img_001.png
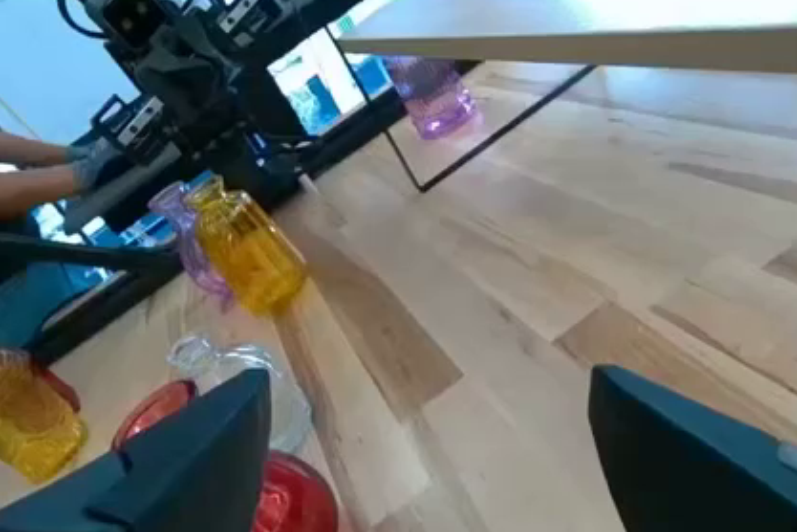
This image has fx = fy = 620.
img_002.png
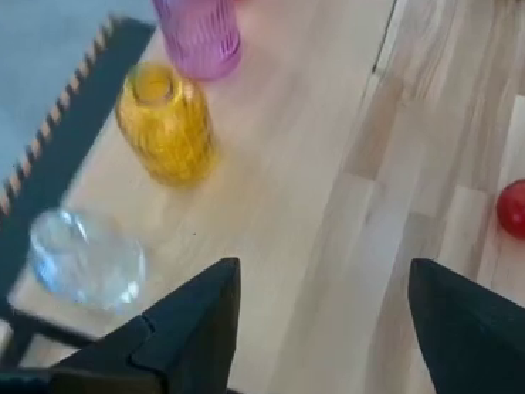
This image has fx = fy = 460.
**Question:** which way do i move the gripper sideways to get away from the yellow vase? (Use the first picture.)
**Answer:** right

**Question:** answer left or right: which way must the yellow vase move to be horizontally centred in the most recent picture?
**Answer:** right

